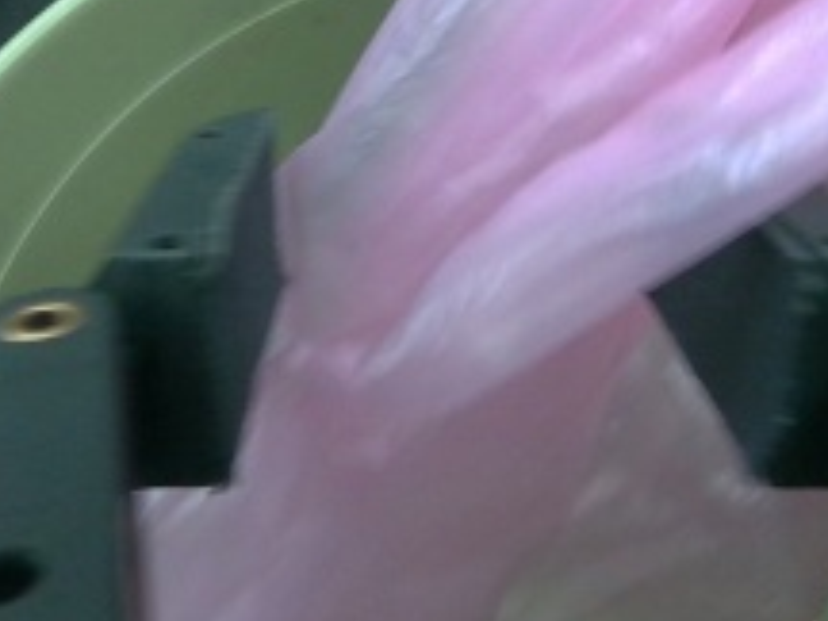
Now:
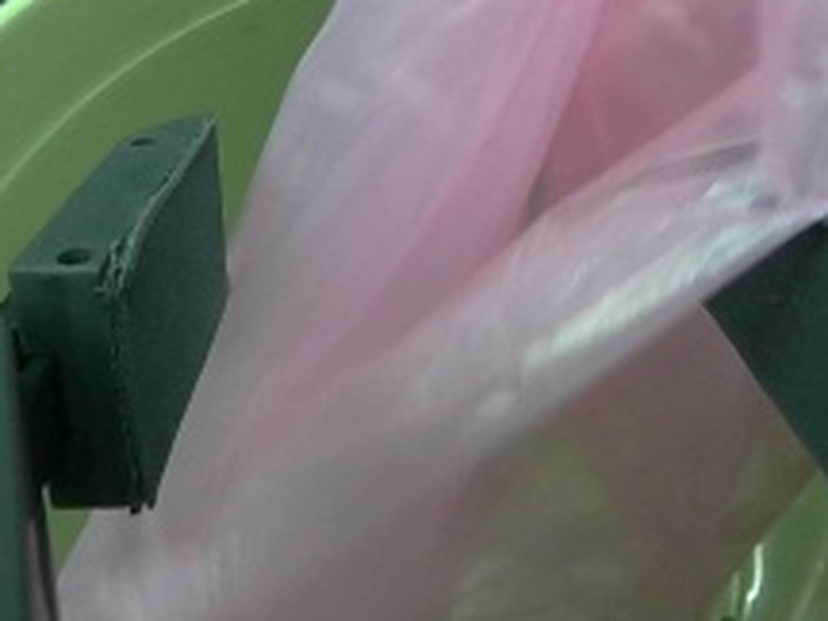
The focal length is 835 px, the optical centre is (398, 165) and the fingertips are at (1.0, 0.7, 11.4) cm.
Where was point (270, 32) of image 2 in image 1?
[336, 25]
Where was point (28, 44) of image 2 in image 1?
[94, 33]
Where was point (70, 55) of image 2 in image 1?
[137, 45]
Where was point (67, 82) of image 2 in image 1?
[133, 72]
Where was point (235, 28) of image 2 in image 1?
[302, 20]
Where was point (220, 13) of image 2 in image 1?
[287, 5]
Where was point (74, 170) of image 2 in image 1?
[140, 161]
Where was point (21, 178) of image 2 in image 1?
[86, 168]
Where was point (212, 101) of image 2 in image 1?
[275, 96]
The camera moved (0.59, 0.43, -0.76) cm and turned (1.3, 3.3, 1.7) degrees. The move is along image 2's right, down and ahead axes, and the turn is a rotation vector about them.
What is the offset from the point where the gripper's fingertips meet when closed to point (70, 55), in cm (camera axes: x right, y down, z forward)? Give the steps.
Same point in image 1: (137, 45)
Lens distortion: small, but there's too little parallax to triangulate reliably
Estimated depth ≈ 21.3 cm
Right of the camera = (x - centre x) * depth / focal length = (70 - 398) * 21.3 / 835 = -8.4 cm
Down from the camera = (y - centre y) * depth / focal length = (55 - 165) * 21.3 / 835 = -2.8 cm
From the fingertips = (right, down, depth) - fingertips = (-8.4, -2.8, 21.3) - (1.0, 0.7, 11.4) = (-9.4, -3.5, 9.9) cm
Between the fingers? no
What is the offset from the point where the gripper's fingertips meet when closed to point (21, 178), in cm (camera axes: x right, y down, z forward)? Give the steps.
Same point in image 1: (86, 168)
Lens distortion: small
Without the rotation = (86, 168) rotated by (-1.3, -3.3, -1.7) degrees = (30, 197)
Disparity in y = 197 - 178 = 19 px
Pixels from centre = 197 - 165 = 32 px
Depth = (focal length * move down - pixels from centre * move ahead) / disparity = (835 * 0.43 - 32 * (-0.76)) / 19 = (359.05 - (-24.32)) / 19 = 383.37 / 19 = 20.2 cm
Right of the camera = (x - centre x) * depth / focal length = (21 - 398) * 20.2 / 835 = -9.1 cm
Down from the camera = (y - centre y) * depth / focal length = (178 - 165) * 20.2 / 835 = 0.3 cm
From the fingertips = (right, down, depth) - fingertips = (-9.1, 0.3, 20.2) - (1.0, 0.7, 11.4) = (-10.1, -0.4, 8.8) cm
Between the fingers? no
